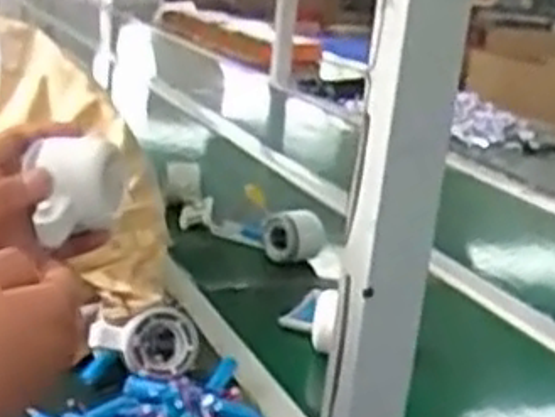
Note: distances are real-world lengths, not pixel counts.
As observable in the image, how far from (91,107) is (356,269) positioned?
44.8cm

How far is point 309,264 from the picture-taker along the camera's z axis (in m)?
1.174

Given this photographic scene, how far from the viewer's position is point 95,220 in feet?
2.081

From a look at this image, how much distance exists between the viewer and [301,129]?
7.247ft

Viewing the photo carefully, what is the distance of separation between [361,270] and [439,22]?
0.148 meters

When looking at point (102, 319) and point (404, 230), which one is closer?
point (404, 230)

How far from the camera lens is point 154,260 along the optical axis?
89.8cm

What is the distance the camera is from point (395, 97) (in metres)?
0.595

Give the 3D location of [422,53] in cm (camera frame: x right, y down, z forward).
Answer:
(7.9, -8.5, 59.5)

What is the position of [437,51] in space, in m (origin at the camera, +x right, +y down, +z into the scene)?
(0.089, -0.088, 0.606)

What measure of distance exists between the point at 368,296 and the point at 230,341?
0.280m

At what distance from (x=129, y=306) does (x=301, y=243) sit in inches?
14.44

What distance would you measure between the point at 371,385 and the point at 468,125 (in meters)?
1.350

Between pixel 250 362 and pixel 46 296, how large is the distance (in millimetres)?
327

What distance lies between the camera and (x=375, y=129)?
1.980ft

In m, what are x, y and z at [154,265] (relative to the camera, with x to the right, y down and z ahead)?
(-0.108, 0.050, 0.900)

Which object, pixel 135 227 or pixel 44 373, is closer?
pixel 44 373

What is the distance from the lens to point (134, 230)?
0.876m

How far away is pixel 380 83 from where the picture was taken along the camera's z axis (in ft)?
1.960

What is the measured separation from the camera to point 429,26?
0.601 m
